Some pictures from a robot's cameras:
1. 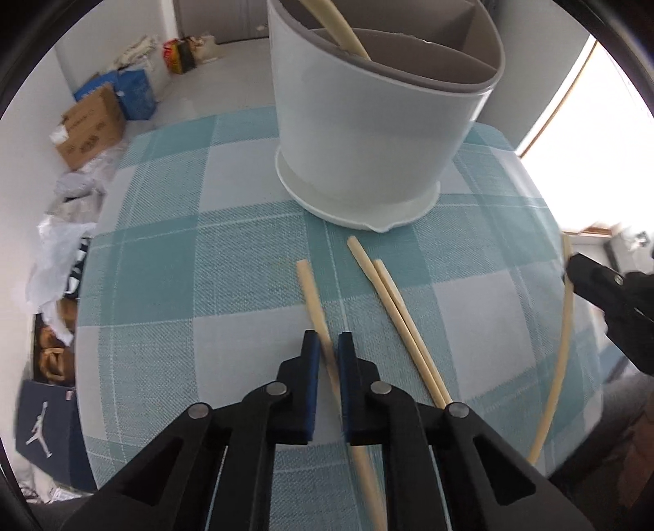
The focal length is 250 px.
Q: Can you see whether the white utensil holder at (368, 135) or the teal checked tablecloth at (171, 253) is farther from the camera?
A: The teal checked tablecloth
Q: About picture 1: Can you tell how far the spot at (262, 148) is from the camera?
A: 18.3 cm
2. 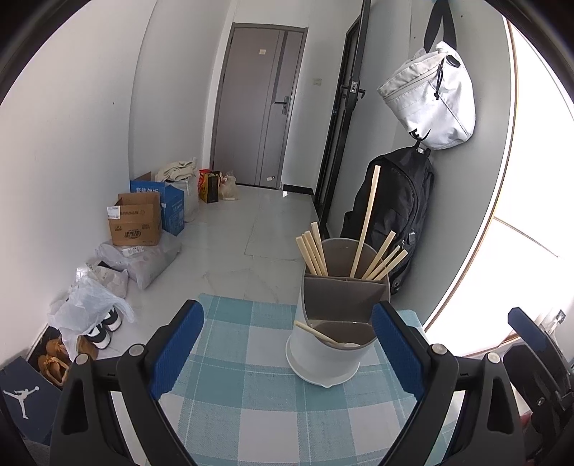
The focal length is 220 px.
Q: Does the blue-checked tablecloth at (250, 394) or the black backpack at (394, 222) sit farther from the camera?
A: The black backpack
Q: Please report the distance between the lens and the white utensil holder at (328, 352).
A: 21.9 cm
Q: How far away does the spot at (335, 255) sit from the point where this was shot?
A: 27.5 cm
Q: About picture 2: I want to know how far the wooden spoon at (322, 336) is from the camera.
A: 20.8 cm
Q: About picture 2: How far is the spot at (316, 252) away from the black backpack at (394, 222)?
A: 31.5 cm
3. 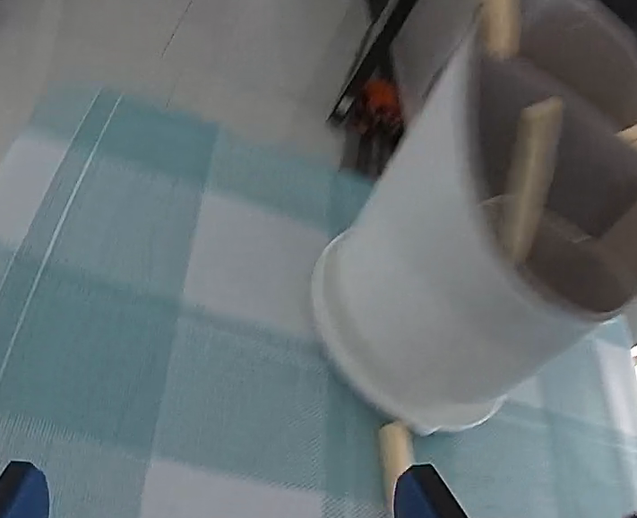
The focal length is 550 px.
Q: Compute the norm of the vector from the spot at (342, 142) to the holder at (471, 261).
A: 101.4 cm
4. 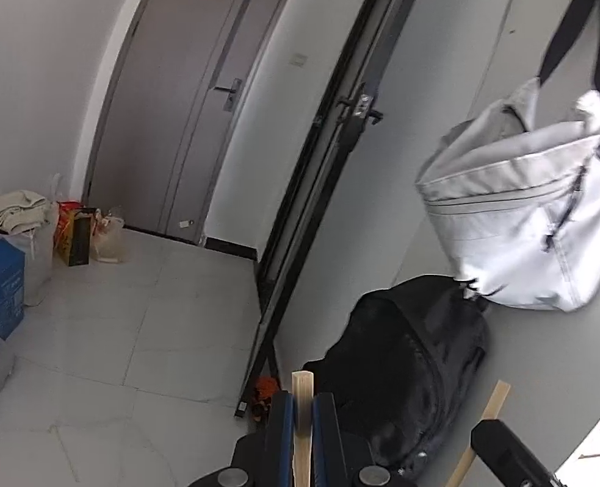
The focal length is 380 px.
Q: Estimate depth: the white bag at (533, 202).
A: 27.8 cm
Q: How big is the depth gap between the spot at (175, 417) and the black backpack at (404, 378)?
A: 58.6 cm
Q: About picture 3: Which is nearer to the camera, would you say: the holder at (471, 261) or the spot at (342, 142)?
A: The holder at (471, 261)
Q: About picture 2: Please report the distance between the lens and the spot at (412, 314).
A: 41.4 cm
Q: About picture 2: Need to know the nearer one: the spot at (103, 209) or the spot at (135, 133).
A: The spot at (103, 209)
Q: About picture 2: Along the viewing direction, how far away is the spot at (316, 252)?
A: 25.7 cm
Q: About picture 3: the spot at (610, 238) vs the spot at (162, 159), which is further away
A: The spot at (162, 159)
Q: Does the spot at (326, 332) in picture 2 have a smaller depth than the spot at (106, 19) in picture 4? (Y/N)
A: Y
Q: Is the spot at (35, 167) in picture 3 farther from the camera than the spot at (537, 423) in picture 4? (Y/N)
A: N
